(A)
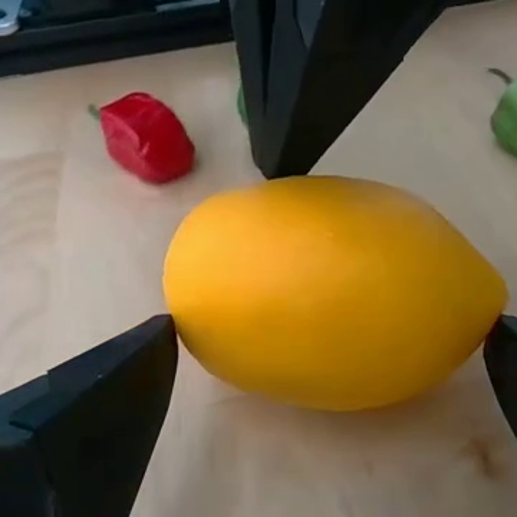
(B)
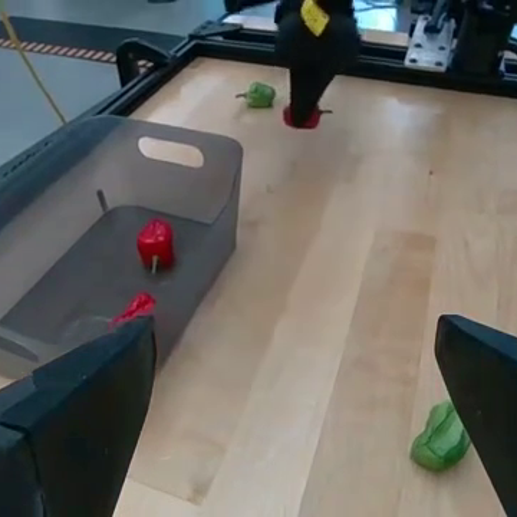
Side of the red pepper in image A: left.
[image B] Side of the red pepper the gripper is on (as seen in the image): right
